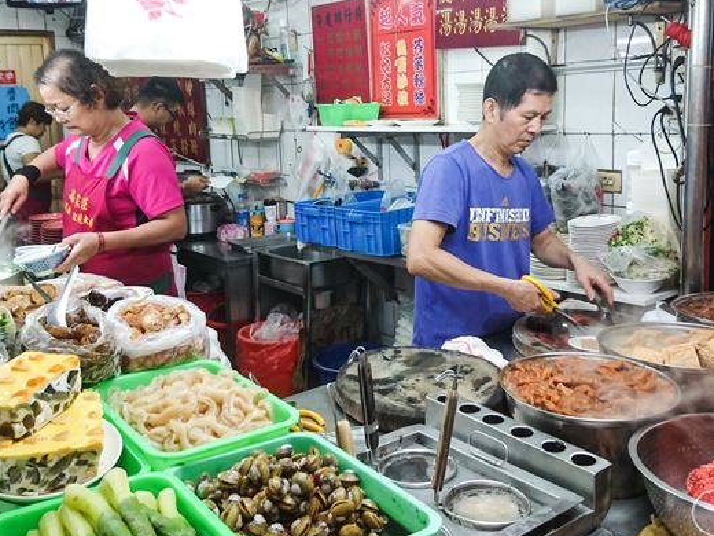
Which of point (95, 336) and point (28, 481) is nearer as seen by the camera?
point (28, 481)

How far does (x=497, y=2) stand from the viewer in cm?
429

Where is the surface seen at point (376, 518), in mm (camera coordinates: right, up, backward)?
(34, -399, -1163)

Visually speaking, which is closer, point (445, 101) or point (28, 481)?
point (28, 481)

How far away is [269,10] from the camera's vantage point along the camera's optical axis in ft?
21.3

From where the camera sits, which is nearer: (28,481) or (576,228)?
(28,481)

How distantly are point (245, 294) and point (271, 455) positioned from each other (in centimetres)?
434

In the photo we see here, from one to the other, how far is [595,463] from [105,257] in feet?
8.01

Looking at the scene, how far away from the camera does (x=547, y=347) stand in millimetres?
2152

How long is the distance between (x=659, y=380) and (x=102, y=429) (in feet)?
4.17

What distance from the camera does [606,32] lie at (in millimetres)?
3850

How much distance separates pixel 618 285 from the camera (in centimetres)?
329

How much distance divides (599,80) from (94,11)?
10.1ft

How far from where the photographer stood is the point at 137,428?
61.2 inches

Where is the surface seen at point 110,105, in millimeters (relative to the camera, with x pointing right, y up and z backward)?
(-1107, 736, -3186)

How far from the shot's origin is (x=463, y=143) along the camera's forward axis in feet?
9.15

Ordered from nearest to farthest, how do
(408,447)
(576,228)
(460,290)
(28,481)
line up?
(28,481), (408,447), (460,290), (576,228)

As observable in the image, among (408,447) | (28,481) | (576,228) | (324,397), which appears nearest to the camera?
(28,481)

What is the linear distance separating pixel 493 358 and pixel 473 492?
0.74 metres

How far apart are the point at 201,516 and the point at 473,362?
109cm

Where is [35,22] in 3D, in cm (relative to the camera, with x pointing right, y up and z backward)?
(-376, 288, -826)

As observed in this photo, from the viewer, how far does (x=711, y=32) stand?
269 centimetres

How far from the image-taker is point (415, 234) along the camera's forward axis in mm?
2637
